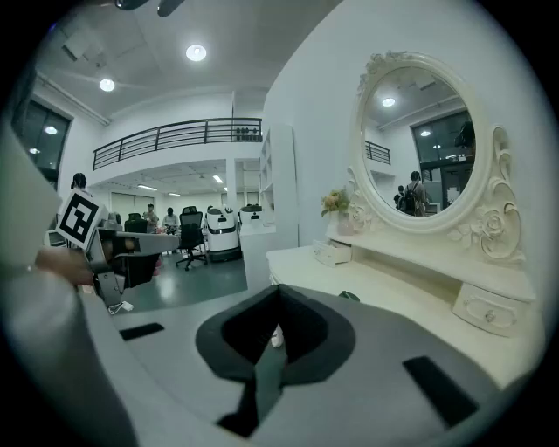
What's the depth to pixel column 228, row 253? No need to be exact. 95in.
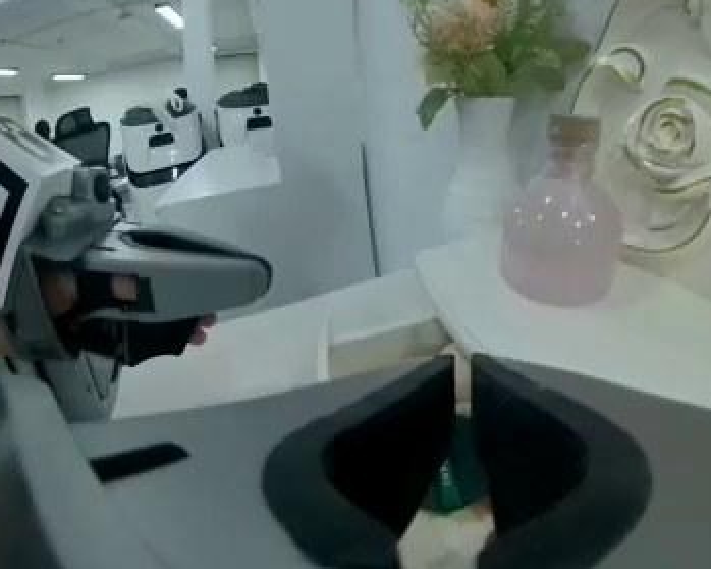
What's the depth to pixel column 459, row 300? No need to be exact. 7in.
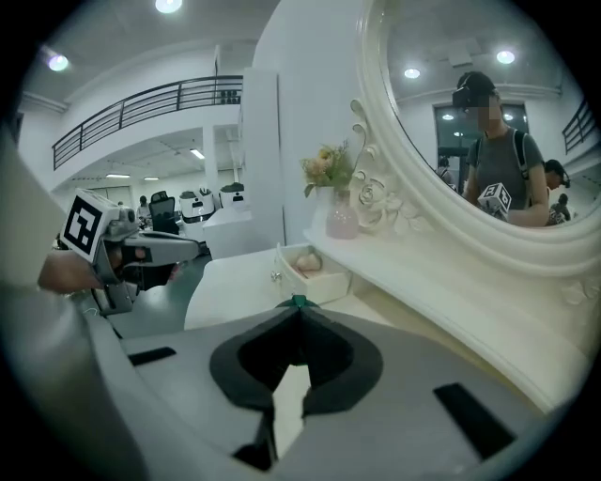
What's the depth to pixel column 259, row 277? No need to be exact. 13in.
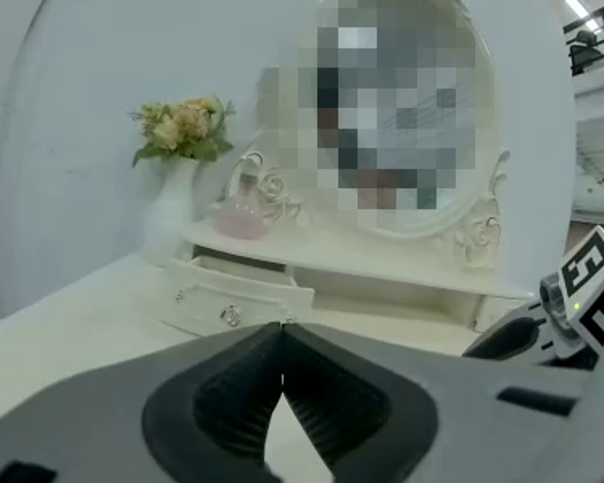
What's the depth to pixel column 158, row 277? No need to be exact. 14in.
